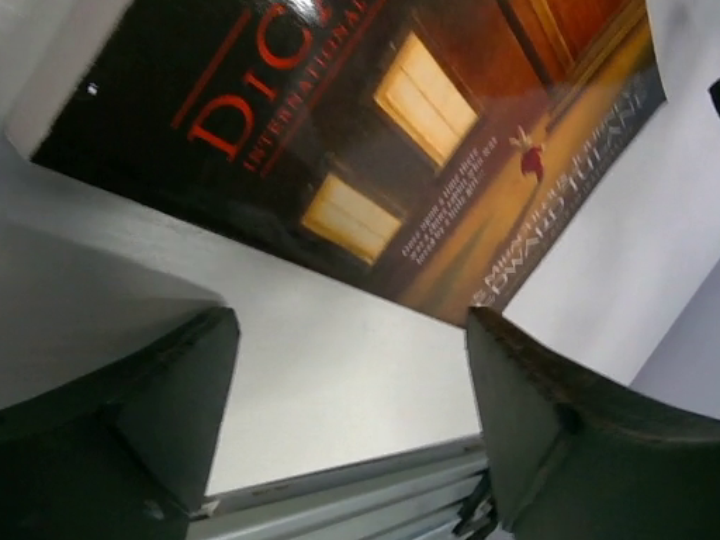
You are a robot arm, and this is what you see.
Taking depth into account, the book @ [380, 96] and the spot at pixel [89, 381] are 4 inches apart.
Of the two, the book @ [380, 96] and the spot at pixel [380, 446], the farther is the spot at pixel [380, 446].
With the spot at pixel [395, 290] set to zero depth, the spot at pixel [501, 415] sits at -3 inches.
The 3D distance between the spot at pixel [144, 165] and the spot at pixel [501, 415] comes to 3 inches.
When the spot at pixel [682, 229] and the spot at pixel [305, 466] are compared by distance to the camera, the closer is the spot at pixel [305, 466].
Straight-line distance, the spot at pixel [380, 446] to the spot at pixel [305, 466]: 2 inches.
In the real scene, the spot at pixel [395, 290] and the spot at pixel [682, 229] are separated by 13 inches, point to point.
